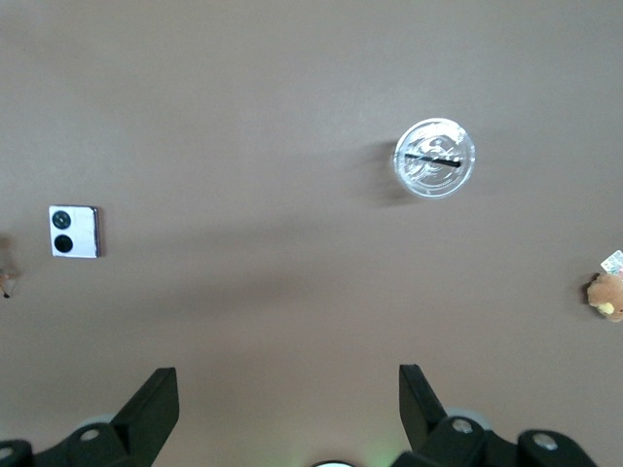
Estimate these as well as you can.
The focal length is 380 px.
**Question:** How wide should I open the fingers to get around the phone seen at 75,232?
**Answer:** 8.1 cm

